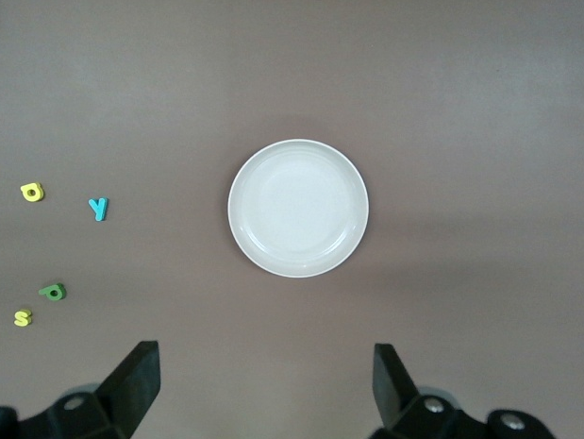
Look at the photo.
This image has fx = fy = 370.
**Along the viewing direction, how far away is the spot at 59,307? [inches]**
Looks like 22.2 inches.

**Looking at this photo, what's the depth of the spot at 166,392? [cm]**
Around 59.9 centimeters.

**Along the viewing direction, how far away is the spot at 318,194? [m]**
I'd estimate 0.529 meters.

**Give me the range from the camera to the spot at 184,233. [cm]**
Around 54.3 centimeters.

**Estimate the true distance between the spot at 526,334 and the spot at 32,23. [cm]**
Roughly 85.8 centimeters.

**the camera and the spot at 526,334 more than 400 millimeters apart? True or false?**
True

